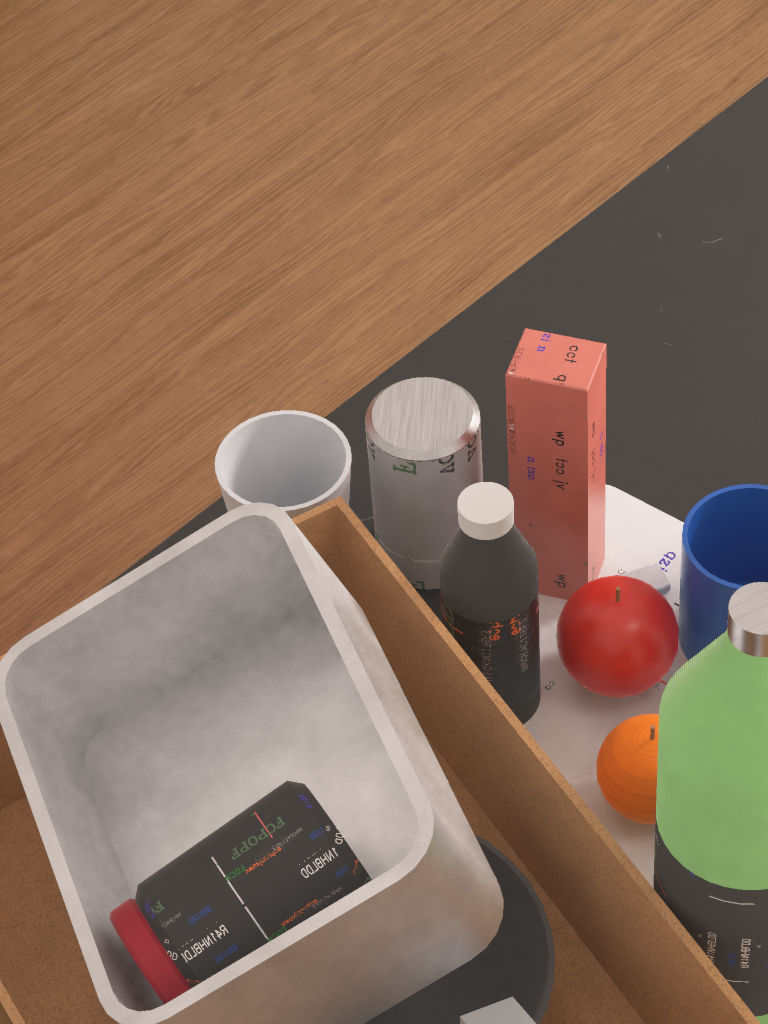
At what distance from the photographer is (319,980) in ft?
4.13

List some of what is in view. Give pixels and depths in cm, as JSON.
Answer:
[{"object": "bottle", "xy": [494, 595], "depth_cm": 144.0}, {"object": "jar", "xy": [237, 890], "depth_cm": 126.5}]

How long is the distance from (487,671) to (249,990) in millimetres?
302

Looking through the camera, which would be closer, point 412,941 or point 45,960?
point 412,941

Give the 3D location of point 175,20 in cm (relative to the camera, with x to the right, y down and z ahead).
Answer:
(-26.4, -62.3, 339.7)

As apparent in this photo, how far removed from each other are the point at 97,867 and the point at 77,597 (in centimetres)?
142.3

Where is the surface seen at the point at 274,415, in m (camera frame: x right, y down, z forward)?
(-0.063, -0.056, 1.548)

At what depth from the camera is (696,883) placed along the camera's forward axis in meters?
1.28

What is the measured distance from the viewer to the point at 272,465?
157.2cm

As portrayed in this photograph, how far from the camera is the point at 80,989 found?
1428mm

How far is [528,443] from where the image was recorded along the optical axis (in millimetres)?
1499

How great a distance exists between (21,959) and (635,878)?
0.35 metres

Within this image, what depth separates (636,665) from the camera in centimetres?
149.9

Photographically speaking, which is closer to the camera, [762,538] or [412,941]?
[412,941]

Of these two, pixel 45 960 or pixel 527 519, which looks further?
pixel 527 519

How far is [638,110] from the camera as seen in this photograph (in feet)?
10.60

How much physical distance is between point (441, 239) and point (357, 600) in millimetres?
1608

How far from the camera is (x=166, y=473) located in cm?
287.7
